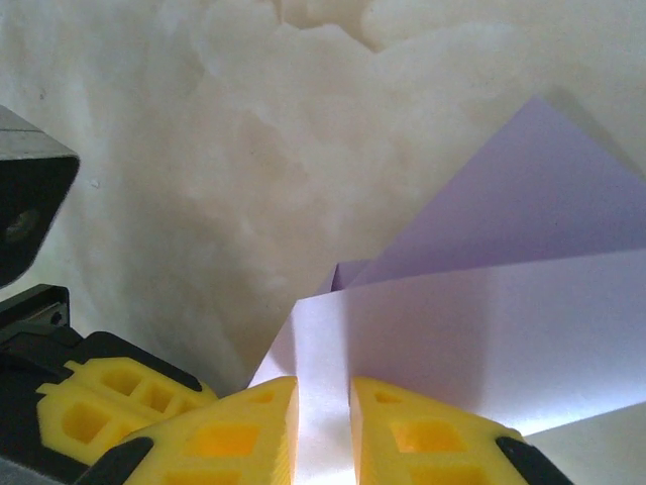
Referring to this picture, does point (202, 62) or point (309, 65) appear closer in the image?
point (309, 65)

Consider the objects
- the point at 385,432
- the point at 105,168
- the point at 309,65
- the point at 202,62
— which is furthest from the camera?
the point at 105,168

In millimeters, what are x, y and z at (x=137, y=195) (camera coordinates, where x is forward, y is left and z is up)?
(161, 75, 21)

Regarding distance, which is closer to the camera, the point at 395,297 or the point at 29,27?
the point at 395,297

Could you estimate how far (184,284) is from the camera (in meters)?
0.153

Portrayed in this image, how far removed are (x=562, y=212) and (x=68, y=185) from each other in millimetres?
122

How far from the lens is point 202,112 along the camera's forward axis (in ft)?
0.461

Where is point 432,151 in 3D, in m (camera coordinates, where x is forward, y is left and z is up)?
(0.103, -0.028, 0.025)

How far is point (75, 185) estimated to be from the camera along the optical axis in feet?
0.596

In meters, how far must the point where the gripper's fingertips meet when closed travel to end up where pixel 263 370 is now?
0.019

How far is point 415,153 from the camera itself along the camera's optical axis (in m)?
0.105

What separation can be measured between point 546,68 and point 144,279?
0.155 meters

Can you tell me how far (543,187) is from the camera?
0.092 meters

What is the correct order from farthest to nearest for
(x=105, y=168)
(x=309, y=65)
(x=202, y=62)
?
(x=105, y=168) > (x=202, y=62) > (x=309, y=65)

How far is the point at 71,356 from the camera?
0.116 metres

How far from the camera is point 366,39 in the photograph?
10.9 cm

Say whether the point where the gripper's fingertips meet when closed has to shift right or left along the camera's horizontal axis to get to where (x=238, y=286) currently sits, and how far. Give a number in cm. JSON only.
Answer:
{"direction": "left", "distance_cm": 3.0}

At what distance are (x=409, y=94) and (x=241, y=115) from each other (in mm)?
57

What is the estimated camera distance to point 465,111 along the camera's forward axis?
9.8cm

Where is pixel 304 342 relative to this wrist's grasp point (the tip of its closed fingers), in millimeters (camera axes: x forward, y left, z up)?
(2, 5, 13)

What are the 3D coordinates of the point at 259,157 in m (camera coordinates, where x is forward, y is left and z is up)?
(0.130, 0.021, 0.029)

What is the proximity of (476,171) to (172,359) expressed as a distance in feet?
0.438

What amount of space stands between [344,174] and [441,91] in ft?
0.111

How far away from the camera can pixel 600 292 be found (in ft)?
0.256

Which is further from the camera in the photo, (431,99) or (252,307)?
(252,307)

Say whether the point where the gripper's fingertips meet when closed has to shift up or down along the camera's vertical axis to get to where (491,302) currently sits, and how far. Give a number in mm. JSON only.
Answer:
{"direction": "up", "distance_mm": 24}

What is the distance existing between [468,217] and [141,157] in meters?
0.127
